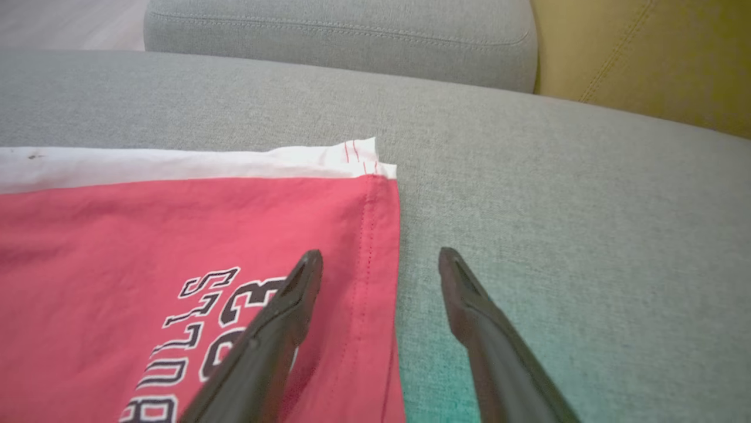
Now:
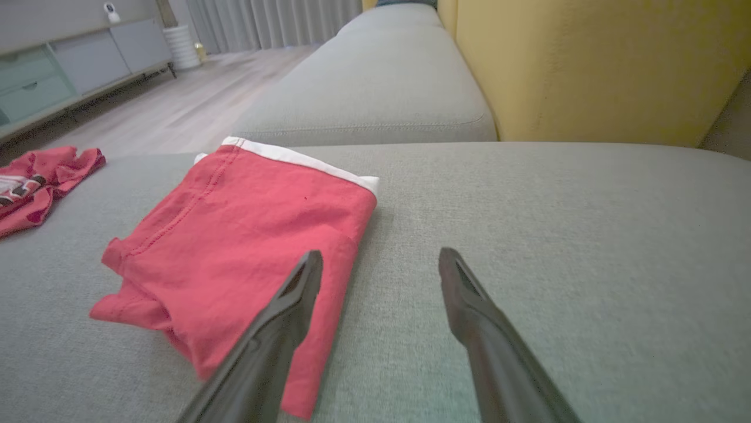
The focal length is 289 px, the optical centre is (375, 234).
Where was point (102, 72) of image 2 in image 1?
out of view
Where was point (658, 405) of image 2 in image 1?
out of view
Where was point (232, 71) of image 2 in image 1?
out of view
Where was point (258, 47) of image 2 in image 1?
out of view
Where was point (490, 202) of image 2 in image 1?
[535, 276]
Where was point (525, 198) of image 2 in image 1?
[596, 270]
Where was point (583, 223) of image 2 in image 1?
[687, 352]
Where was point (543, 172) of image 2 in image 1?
[626, 200]
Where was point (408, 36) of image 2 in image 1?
out of view
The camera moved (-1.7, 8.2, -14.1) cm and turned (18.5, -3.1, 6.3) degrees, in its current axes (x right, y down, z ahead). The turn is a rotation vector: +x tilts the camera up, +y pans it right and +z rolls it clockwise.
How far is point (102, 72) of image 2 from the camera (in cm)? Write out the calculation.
In image 1: out of view, so can't triangulate
Depth by eye ≈ 195.3 cm
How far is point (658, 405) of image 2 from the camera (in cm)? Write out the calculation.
In image 1: out of view, so can't triangulate
Depth by eye ≈ 14.0 cm
